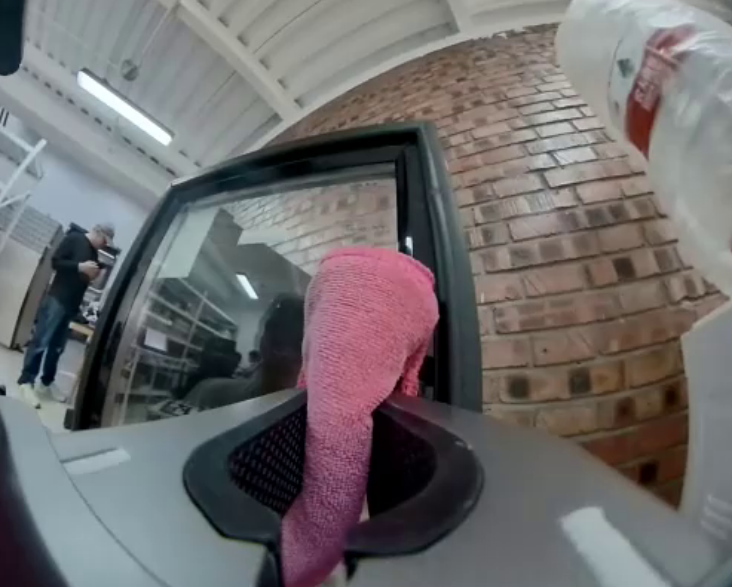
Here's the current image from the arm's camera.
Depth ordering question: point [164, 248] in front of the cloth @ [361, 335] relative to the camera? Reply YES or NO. NO
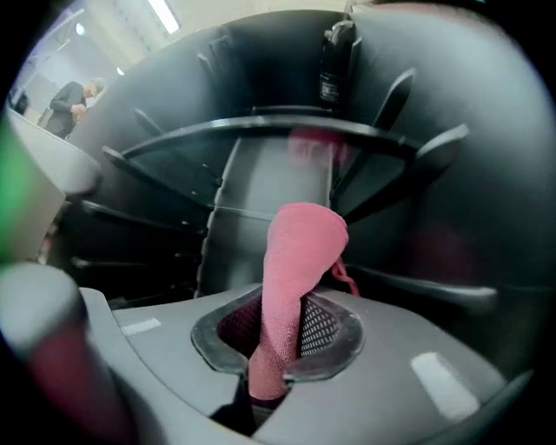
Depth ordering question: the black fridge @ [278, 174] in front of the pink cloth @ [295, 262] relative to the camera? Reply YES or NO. NO
